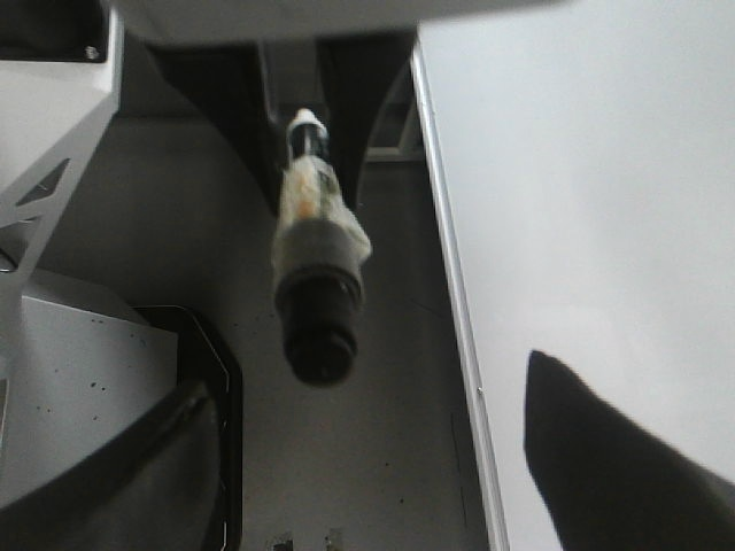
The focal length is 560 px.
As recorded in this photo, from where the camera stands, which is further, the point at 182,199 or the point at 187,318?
the point at 182,199

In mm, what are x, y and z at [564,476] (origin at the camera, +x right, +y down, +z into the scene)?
(34, 36, 96)

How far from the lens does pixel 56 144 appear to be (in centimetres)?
43.3

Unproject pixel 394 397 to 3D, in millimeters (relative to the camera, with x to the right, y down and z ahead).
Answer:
(61, 270, 1128)

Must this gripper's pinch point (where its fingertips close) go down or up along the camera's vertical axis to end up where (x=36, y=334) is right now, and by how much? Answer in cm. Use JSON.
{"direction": "down", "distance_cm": 4.2}

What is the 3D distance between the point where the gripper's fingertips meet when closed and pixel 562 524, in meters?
0.04

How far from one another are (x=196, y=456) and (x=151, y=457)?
18 mm

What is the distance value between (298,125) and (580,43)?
330 millimetres

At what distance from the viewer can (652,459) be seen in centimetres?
7.7

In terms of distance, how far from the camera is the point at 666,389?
1.130 ft

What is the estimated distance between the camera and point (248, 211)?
4.072 ft

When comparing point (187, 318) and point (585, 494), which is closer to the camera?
point (585, 494)

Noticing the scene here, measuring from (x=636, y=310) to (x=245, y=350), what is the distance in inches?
34.51

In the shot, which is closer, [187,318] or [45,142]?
[45,142]

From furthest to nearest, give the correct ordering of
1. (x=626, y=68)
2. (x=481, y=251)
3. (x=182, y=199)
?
(x=182, y=199), (x=481, y=251), (x=626, y=68)

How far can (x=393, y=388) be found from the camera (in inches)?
44.68

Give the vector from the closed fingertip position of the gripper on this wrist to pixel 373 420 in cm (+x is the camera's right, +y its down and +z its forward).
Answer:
(1.6, 27.7, 98.9)

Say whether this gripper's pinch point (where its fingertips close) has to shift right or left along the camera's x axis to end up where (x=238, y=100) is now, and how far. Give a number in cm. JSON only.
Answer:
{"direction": "left", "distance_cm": 3.4}

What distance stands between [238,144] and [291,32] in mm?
73

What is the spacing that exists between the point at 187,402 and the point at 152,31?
0.06 metres

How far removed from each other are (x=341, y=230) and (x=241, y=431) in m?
1.00

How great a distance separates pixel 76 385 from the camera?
2.093 ft

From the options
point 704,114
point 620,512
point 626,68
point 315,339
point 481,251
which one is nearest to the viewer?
point 620,512

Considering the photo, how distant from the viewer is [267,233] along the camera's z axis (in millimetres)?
1227

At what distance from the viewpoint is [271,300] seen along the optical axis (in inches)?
46.28

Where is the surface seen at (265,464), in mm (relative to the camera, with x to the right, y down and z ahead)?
(-181, 372, 1048)

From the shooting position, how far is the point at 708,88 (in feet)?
1.15
